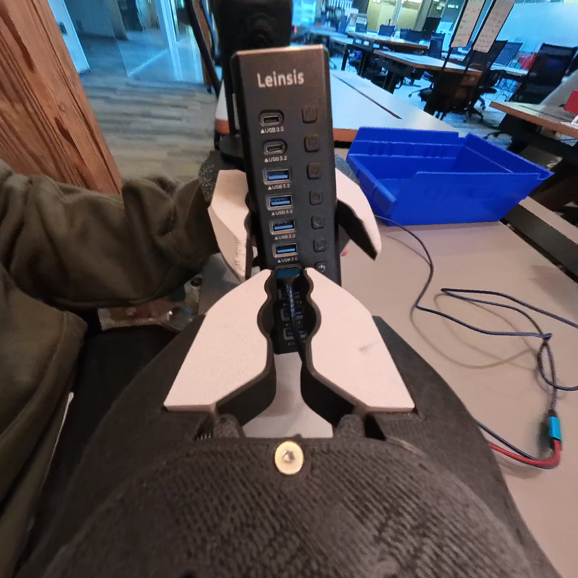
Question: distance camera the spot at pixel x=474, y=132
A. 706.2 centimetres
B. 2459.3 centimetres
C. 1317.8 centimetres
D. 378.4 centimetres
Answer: D

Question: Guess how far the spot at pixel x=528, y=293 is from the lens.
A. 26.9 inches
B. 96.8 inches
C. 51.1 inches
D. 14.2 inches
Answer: D

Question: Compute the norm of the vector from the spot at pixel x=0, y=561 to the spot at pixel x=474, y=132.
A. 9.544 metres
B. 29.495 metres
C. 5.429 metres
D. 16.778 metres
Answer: C

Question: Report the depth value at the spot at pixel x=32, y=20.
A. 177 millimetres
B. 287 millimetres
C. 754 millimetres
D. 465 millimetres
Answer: D

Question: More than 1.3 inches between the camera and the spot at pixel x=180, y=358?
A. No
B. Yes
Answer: B

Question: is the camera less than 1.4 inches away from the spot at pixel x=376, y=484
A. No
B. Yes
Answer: A

